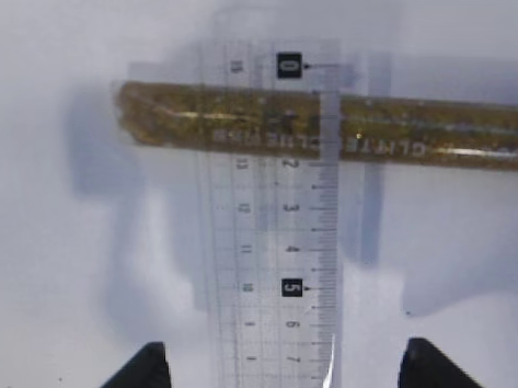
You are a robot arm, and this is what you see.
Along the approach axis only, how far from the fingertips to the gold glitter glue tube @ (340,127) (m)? About 0.017 m.
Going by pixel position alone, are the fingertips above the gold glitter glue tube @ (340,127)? No.
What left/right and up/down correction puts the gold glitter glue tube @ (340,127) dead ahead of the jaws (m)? Right: 0.013 m, up: 0.048 m.
